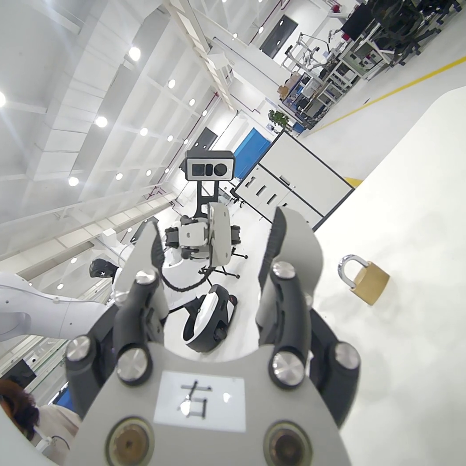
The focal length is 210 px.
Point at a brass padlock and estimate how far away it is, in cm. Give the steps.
Location: (370, 280)
Opposite edges: (350, 290), (372, 262)
Span in pixels = √((372 - 350)² + (290 - 262)²) = 36 px
Physical span ≈ 4.3 cm
Distance = focal length × physical span / span in pixels = 210 × 4.3 / 36 = 25.1 cm
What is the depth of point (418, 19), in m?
2.778
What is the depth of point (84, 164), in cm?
426.6
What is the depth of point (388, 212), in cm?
32.8
